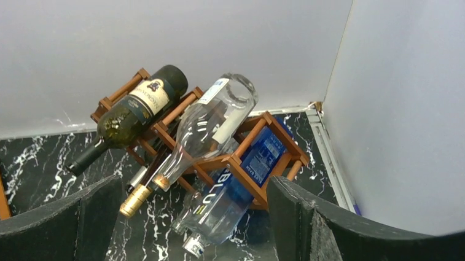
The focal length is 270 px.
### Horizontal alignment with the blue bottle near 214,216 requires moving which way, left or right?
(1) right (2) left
1

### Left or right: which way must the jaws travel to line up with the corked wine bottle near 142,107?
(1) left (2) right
1

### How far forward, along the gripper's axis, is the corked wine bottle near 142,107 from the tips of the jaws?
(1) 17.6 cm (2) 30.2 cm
2

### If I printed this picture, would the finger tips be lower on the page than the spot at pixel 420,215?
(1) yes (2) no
2

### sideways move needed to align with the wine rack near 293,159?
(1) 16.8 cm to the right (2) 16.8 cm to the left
1

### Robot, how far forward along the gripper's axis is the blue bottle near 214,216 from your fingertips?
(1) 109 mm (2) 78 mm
1

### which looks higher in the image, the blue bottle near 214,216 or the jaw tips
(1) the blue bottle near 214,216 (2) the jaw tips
2

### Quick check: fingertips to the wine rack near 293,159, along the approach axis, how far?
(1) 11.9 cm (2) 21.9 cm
2

